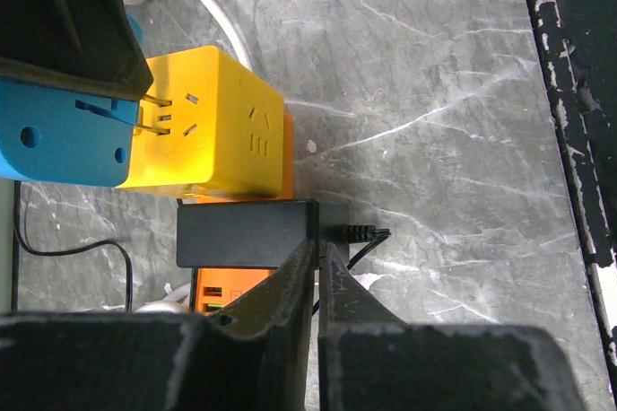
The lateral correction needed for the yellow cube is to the left.
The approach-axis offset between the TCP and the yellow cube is 3.2 centimeters.
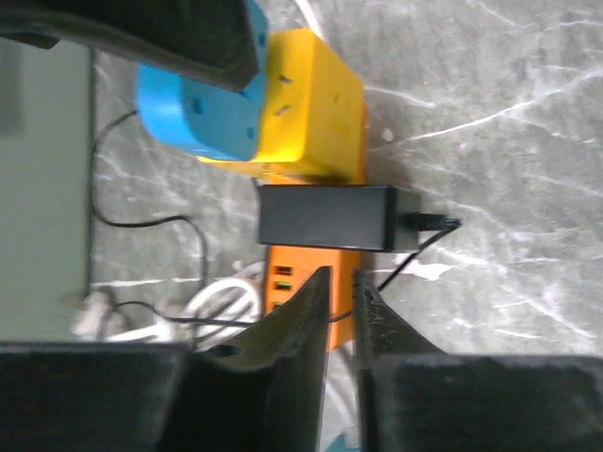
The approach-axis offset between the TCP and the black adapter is 3.9 centimeters.
